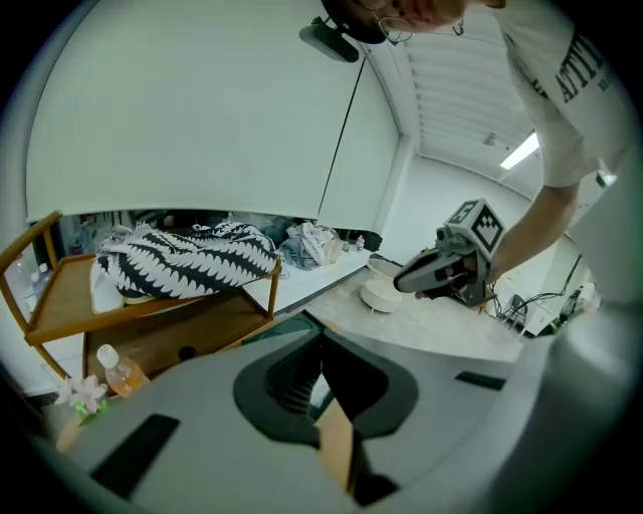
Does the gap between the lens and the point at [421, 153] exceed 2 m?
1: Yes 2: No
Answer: 1
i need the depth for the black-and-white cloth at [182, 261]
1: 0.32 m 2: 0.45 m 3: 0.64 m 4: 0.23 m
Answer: 4
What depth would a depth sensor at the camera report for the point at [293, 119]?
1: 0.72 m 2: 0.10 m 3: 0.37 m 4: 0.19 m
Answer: 1
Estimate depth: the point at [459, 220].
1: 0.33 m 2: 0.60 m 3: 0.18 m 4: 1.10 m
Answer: 3
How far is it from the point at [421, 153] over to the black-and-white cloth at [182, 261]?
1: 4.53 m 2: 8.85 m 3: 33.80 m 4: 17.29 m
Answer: 1
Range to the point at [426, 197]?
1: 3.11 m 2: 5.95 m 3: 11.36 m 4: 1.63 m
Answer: 1
